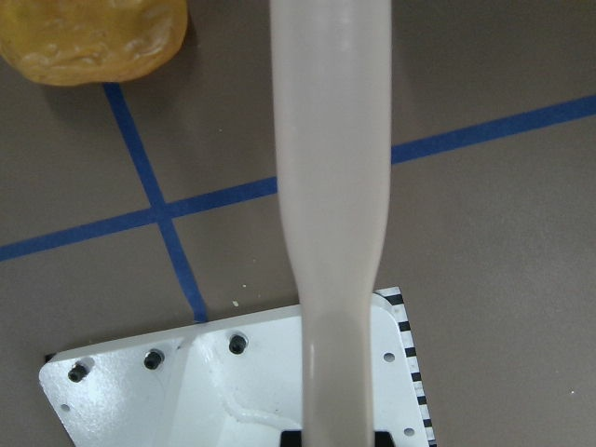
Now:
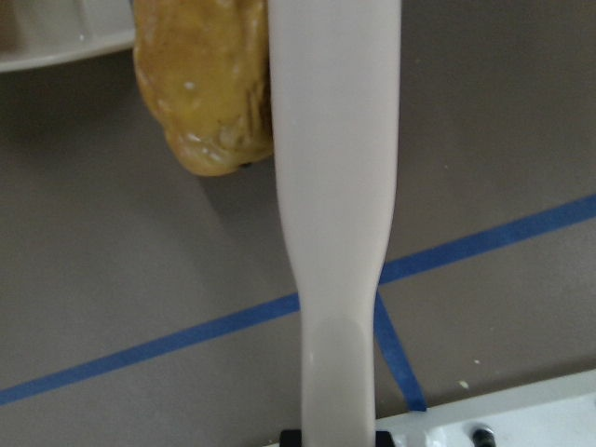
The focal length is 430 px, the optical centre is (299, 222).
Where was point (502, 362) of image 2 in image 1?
[262, 288]
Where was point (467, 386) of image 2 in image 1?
[237, 304]
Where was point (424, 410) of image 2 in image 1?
[205, 322]
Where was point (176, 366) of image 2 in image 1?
[15, 269]
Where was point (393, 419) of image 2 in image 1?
[180, 329]
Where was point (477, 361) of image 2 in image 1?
[245, 286]
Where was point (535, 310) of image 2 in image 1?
[285, 249]
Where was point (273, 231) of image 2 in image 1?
[94, 164]
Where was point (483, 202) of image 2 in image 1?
[247, 161]
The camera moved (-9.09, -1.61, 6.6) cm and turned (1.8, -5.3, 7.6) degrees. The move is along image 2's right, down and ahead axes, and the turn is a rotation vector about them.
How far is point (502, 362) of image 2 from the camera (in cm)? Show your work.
Match in image 1: (262, 288)
Lens distortion: small
Corrected for the turn = (262, 288) rotated by (-1.8, 5.3, -7.6) degrees = (312, 303)
Disparity in x = 312 - 502 = -190 px
Pixels from centre = 312 - 299 = 13 px
Depth = (focal length * move right - pixels from centre * move ahead) / disparity = (430 * (-9.09) - 13 * 6.6) / (-190) = (-3908.7 - 85.8) / (-190) = -3994.5 / (-190) = 21.0 cm
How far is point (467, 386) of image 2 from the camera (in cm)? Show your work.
Match in image 1: (237, 304)
Lens distortion: small
Corrected for the turn = (237, 304) rotated by (-1.8, 5.3, -7.6) degrees = (289, 322)
Disparity in x = 289 - 467 = -178 px
Pixels from centre = 289 - 299 = -10 px
Depth = (focal length * move right - pixels from centre * move ahead) / disparity = (430 * (-9.09) - (-10) * 6.6) / (-178) = (-3908.7 - (-66)) / (-178) = -3842.7 / (-178) = 21.6 cm
